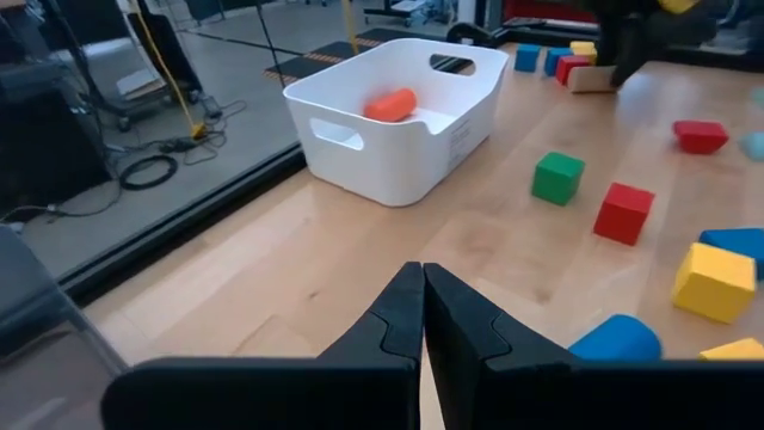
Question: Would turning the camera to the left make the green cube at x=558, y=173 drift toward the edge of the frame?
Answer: yes

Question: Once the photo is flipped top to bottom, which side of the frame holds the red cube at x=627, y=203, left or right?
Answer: right

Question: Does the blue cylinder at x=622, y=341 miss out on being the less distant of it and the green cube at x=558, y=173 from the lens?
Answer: no

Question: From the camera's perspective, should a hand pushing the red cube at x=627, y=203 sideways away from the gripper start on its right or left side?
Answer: left

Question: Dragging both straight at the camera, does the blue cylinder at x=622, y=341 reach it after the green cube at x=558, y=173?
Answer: no

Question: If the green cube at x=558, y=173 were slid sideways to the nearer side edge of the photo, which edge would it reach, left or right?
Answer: right

